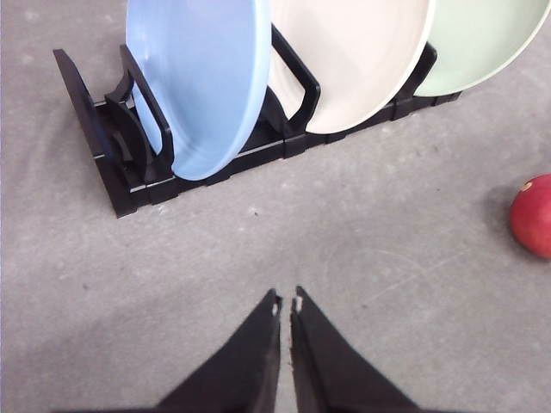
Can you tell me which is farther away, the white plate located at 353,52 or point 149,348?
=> the white plate located at 353,52
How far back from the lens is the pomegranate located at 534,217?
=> about 34.4 centimeters
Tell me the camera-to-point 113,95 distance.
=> about 36.1 centimeters
